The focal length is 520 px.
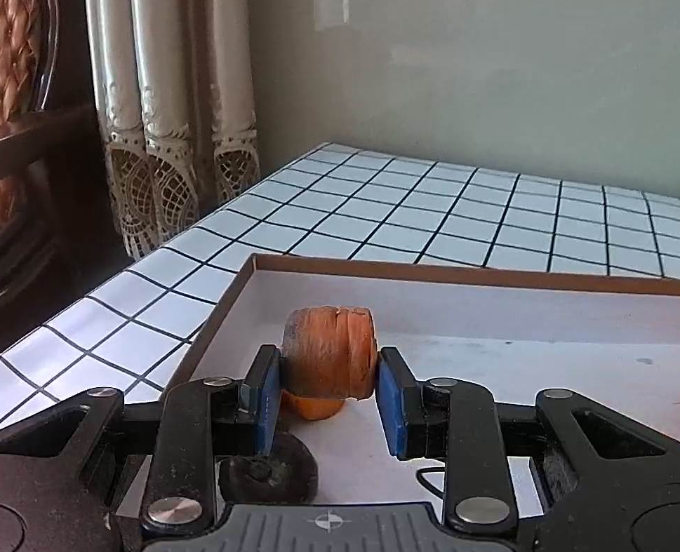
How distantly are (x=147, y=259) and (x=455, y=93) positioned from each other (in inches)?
14.85

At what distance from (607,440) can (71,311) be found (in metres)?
0.327

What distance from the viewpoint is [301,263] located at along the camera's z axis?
0.289m

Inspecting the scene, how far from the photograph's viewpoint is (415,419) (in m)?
0.105

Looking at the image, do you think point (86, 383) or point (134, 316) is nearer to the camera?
point (86, 383)

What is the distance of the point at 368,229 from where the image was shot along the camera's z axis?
1.397 feet

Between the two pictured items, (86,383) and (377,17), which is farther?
(377,17)

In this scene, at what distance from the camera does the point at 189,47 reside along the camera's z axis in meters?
0.549

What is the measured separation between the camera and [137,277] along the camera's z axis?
35.8 cm

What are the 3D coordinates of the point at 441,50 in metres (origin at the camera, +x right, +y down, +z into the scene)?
(0.113, -0.248, 0.536)

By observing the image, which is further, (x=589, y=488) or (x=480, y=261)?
(x=480, y=261)

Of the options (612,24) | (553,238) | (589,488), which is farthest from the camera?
(612,24)

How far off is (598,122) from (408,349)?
377mm

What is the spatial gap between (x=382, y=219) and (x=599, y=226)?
0.196 m

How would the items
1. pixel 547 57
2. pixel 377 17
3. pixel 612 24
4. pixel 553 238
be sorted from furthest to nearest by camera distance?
pixel 377 17, pixel 547 57, pixel 612 24, pixel 553 238

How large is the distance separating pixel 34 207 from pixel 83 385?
494 mm

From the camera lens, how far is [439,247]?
1.306 feet

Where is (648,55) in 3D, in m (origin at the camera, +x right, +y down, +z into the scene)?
(0.322, -0.220, 0.439)

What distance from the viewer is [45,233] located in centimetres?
64.6

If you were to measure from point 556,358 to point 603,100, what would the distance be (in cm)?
34.8

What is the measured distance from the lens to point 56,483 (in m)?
0.063

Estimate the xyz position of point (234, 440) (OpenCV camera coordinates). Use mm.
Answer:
(-22, 34, 104)

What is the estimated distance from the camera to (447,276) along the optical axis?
278mm
